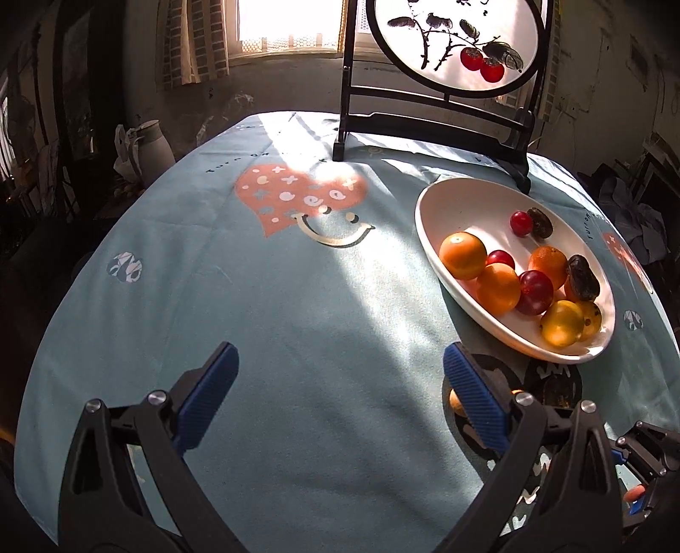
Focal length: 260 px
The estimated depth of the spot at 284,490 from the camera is 10.4 cm.
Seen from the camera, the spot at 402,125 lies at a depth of 39.2 cm.
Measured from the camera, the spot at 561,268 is 18.1 cm away.
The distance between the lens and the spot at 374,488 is 10.8 cm.
